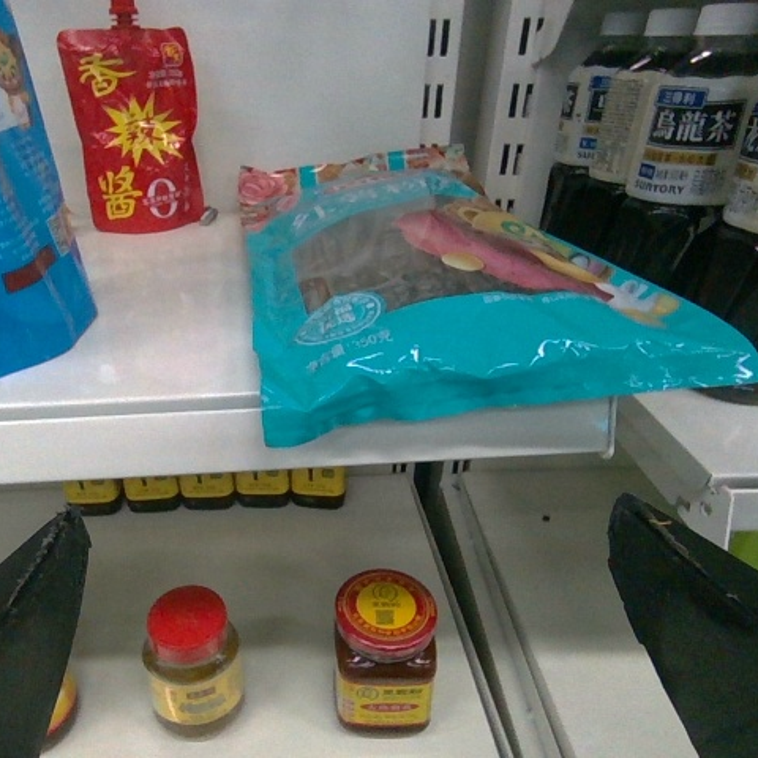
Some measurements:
> Would cropping away the right half of the photo leave the red pouch in it? Answer in JSON.
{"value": "yes"}
> Does moving the red pouch to the image centre require increasing its x-coordinate? Answer in JSON.
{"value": "yes"}
